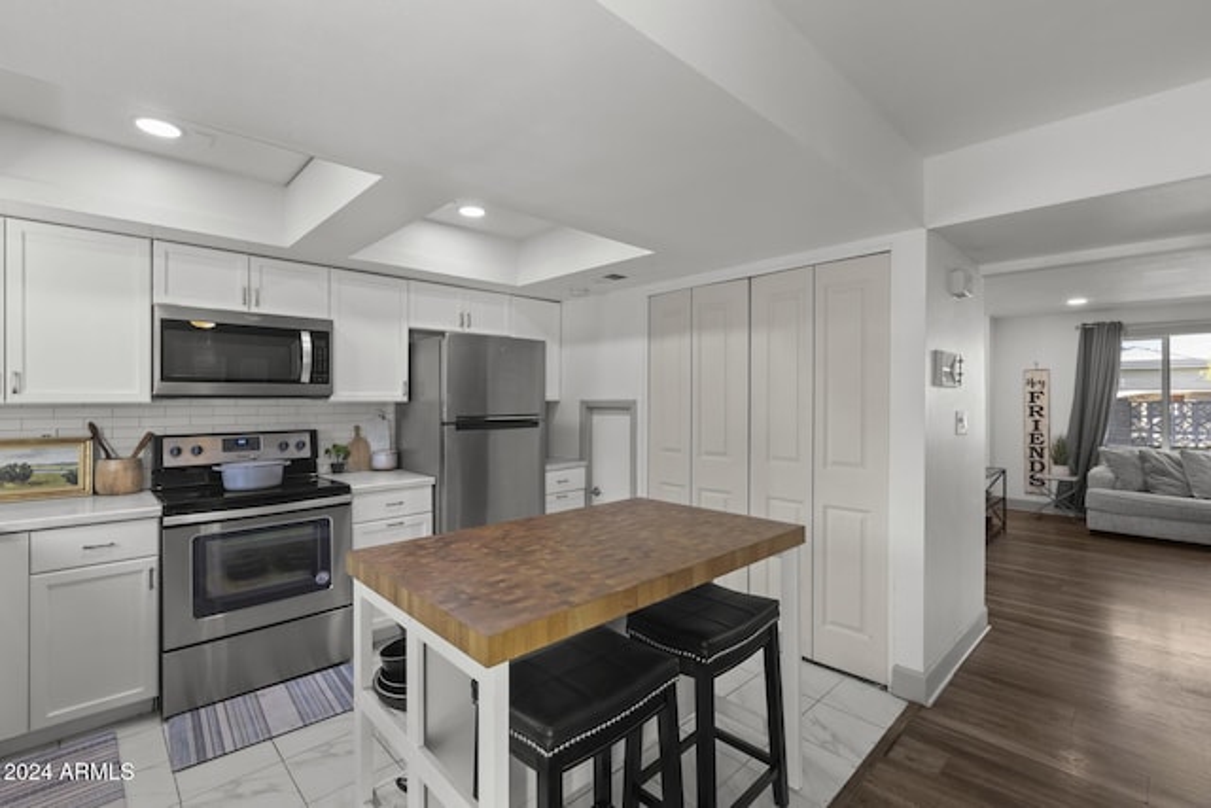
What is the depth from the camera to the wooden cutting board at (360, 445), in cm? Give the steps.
Opposite edges: (357, 424), (357, 471)
Actual span across the view ≈ 31.0 cm
Span in the image = 471 - 424 = 47 px
Focal length ≈ 560 px
Depth = focal length · actual span / span in the image = 560 · 31.0 / 47 = 369.4 cm
